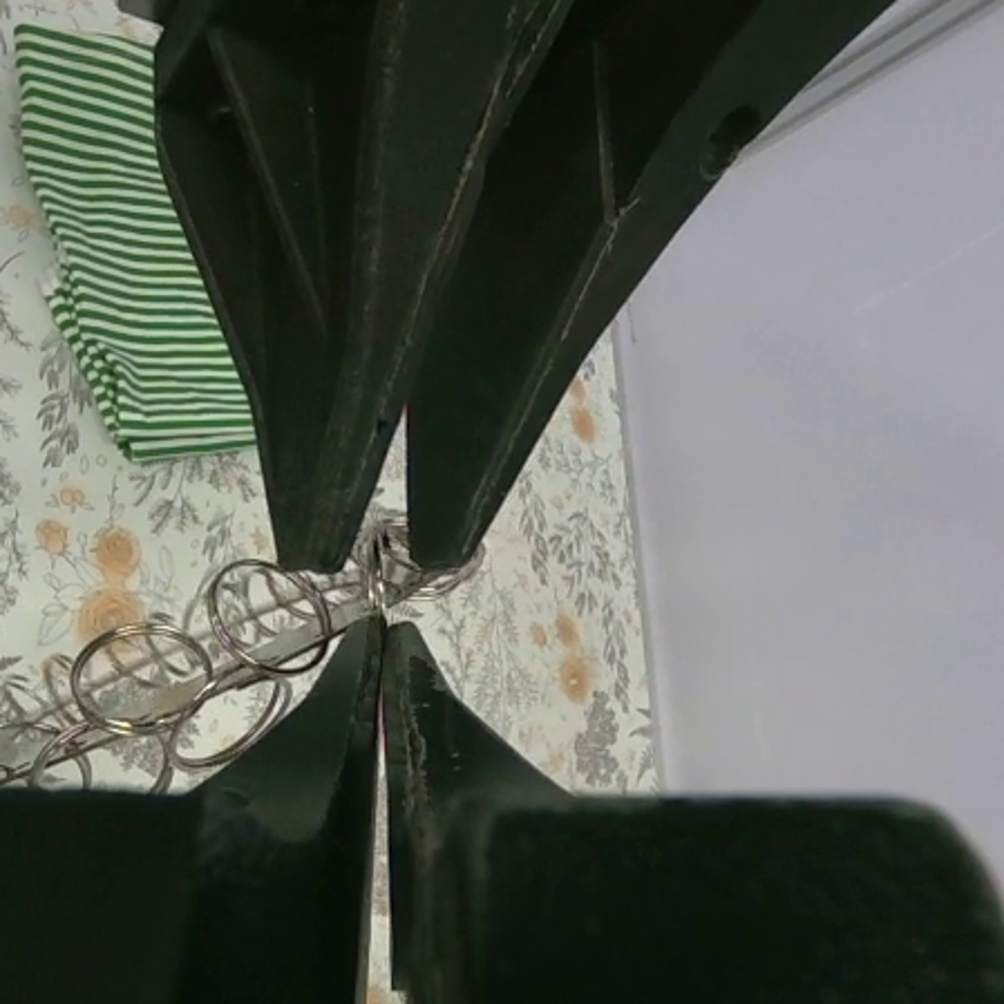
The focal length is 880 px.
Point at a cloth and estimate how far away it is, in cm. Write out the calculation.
Location: (130, 307)
Edge pixels: (61, 32), (175, 455)
Size in the image = √((175 - 61)² + (455 - 32)²) = 438 px
True size ≈ 27.3 cm
Depth = focal length · true size / size in the image = 880 · 27.3 / 438 = 54.8 cm
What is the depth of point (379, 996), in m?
0.078
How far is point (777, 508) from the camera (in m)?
0.793
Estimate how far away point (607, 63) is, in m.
0.118
